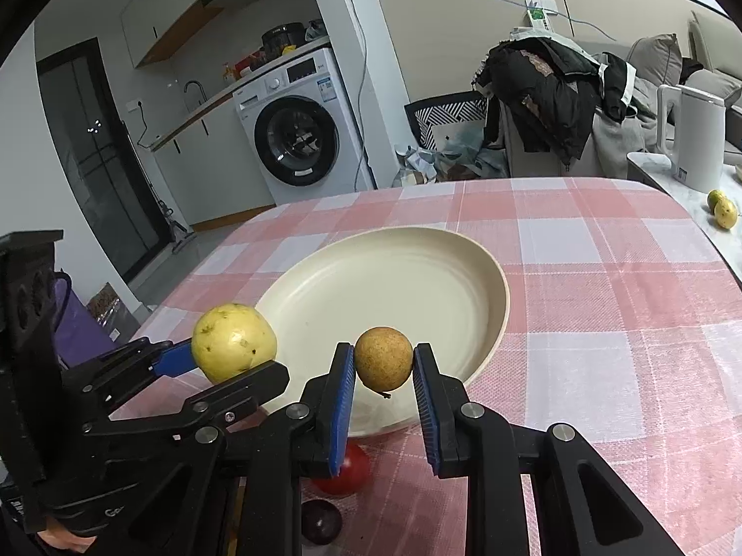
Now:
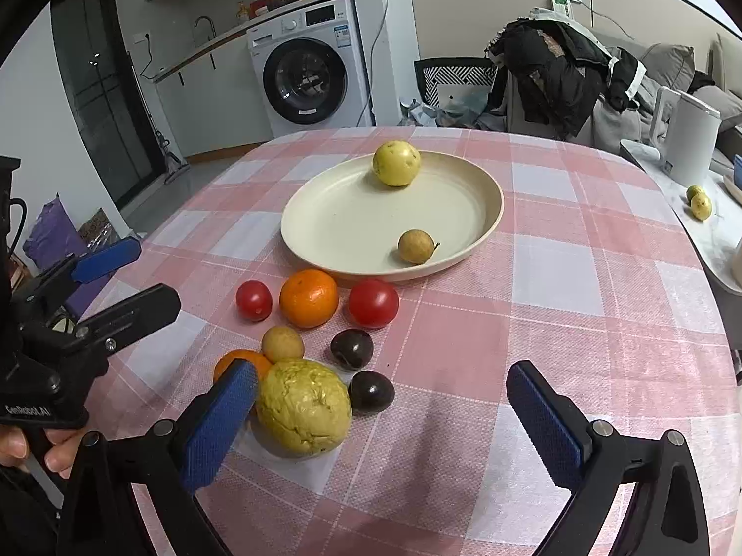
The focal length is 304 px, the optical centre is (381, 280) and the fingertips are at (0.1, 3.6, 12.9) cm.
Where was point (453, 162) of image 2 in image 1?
[445, 238]
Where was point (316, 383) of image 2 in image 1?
out of view
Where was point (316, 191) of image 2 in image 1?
[285, 293]
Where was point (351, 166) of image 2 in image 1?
[326, 256]
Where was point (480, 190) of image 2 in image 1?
[479, 276]
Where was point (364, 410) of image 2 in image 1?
out of view
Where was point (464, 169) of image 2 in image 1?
[459, 247]
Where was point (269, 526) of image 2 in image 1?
out of view
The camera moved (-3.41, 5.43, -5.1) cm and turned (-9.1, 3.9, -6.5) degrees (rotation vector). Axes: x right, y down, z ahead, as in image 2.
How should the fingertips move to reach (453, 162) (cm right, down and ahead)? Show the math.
Same point in image 1: (445, 238)
Lens distortion: too large to triangulate
Depth ≈ 29.4 cm
Right of the camera ≈ 7.5 cm
Down from the camera ≈ -12.3 cm
From the fingertips = (right, down, depth) - fingertips = (7.5, -12.3, 29.4) - (0.1, 3.6, 12.9) = (7.4, -15.9, 16.5) cm
Is that point where the fingertips would close? no
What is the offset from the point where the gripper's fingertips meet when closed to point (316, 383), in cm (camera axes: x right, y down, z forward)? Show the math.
Same point in image 1: out of view, so can't triangulate
Depth ≈ 12.9 cm
Right of the camera ≈ -3.0 cm
Down from the camera ≈ 4.7 cm
From the fingertips = (right, down, depth) - fingertips = (-3.0, 4.7, 12.9) - (0.1, 3.6, 12.9) = (-3.1, 1.1, 0.0) cm
Is that point where the fingertips would close? maybe
